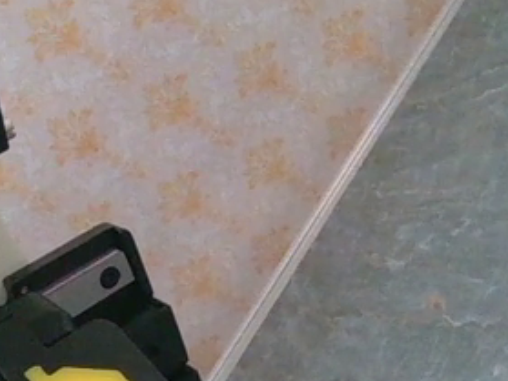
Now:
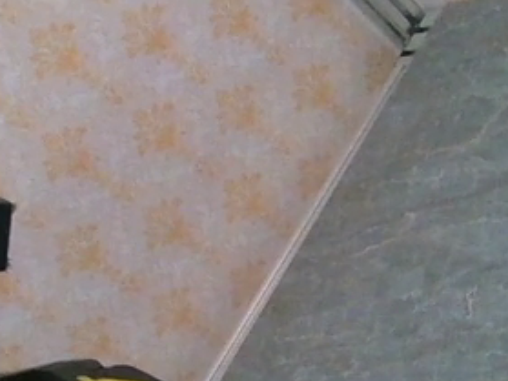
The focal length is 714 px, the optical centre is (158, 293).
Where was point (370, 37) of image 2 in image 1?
out of view
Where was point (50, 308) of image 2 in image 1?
[139, 165]
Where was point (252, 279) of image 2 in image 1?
[350, 128]
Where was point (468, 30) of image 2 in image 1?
out of view
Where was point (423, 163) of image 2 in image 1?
out of view
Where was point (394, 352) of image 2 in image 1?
out of view
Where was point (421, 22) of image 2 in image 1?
out of view
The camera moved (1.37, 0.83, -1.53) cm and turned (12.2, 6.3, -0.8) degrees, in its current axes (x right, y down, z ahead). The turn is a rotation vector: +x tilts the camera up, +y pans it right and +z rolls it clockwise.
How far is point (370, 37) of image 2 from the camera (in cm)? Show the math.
Same point in image 1: out of view, so can't triangulate
Estimated depth ≈ 78.5 cm
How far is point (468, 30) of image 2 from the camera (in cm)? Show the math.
Same point in image 1: out of view, so can't triangulate
Estimated depth ≈ 64.9 cm
